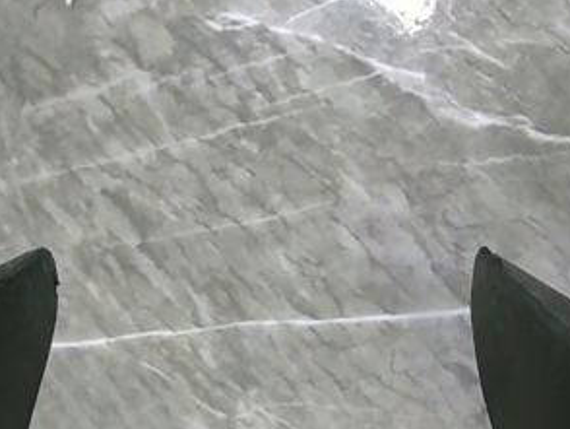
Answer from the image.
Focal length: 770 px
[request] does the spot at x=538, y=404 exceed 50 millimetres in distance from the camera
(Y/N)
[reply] Y
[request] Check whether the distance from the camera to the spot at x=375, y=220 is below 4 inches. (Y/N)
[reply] N
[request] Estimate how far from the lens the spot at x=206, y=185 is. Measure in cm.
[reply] 28.3 centimetres
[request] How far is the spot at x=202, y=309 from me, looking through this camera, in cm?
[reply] 30.5 centimetres
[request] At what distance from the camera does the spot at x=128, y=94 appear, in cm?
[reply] 28.9 centimetres
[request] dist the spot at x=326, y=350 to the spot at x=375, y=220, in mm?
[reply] 57 millimetres
